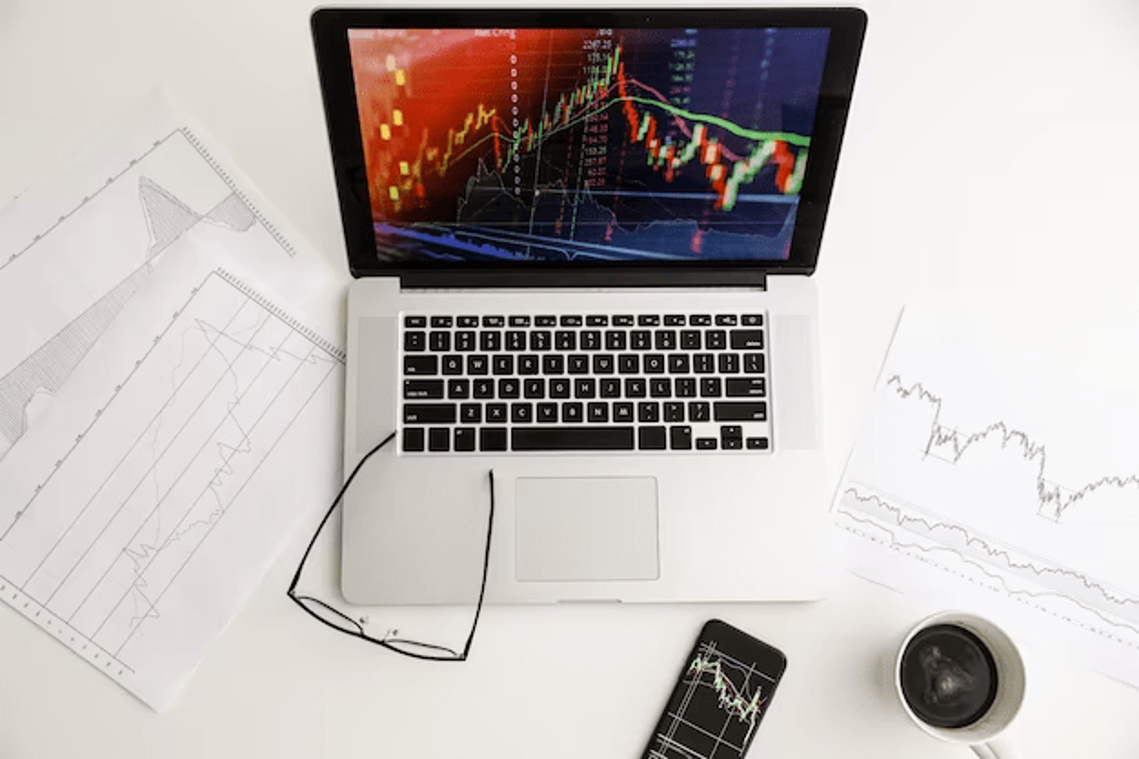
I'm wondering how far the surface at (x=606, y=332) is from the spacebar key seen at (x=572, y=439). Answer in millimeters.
87mm.
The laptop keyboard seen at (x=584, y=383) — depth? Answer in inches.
42.0in.
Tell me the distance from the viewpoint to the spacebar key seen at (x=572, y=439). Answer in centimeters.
106.1cm.
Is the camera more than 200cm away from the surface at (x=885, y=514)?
No.
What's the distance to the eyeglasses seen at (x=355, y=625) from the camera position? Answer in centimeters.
105.1cm.
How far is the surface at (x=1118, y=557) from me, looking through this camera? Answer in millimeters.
1074mm.
